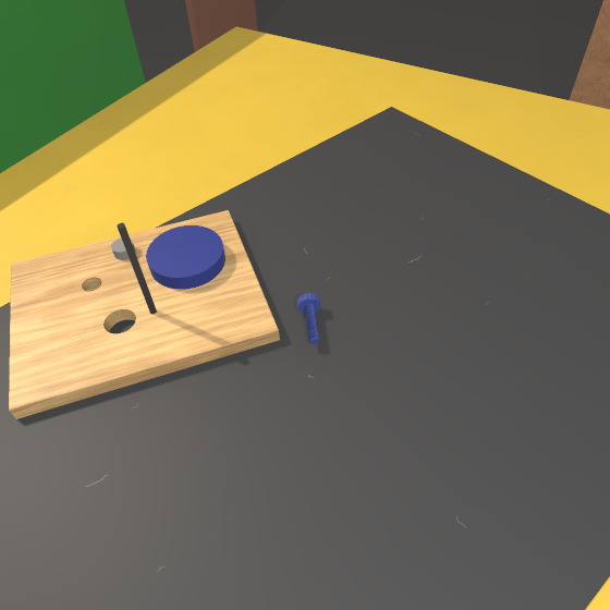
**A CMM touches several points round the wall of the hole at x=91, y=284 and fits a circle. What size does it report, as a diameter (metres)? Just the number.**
0.013

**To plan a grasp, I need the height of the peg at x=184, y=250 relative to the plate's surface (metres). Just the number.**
0.011

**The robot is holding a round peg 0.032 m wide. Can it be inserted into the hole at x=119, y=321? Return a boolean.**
false

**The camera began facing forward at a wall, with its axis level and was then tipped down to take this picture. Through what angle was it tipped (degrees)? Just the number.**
48

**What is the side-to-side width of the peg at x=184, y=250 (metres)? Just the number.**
0.050

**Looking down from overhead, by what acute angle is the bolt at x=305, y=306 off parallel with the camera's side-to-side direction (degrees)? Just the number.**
84

